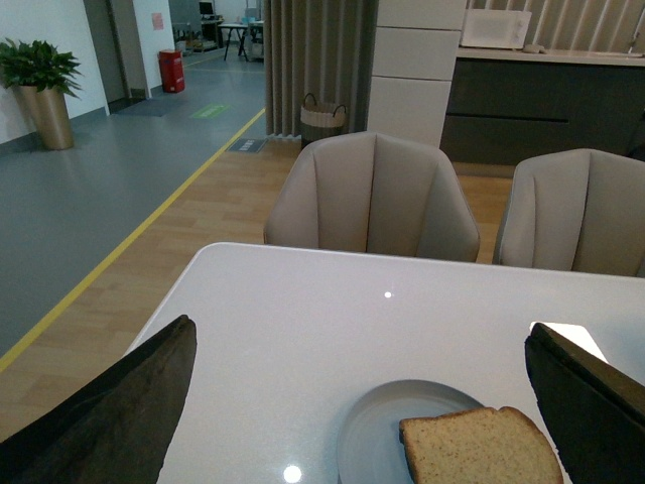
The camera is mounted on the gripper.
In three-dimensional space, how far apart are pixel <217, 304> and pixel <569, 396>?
63.8 cm
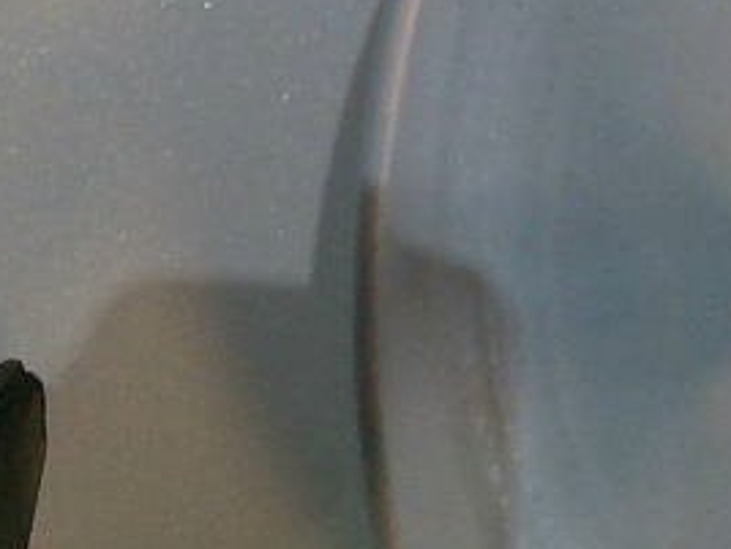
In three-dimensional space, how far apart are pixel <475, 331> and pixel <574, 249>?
1.3 cm
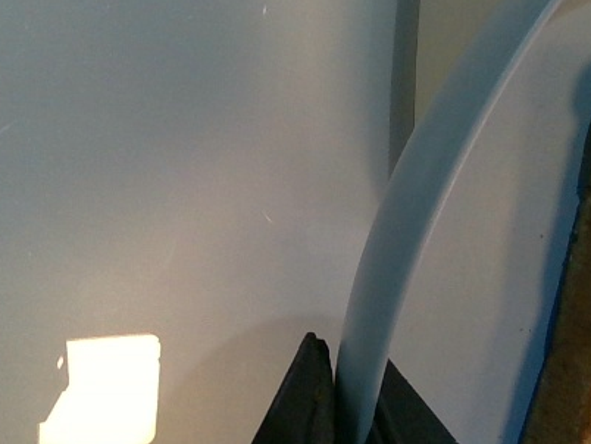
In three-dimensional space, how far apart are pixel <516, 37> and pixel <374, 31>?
34.1 cm
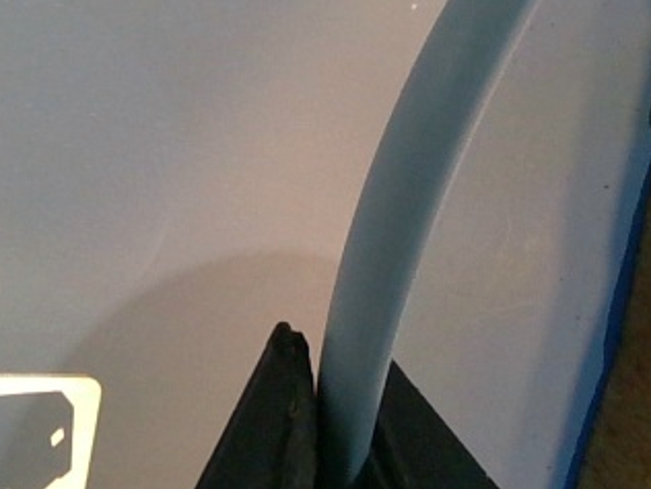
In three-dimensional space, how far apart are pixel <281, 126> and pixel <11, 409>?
14.1 cm
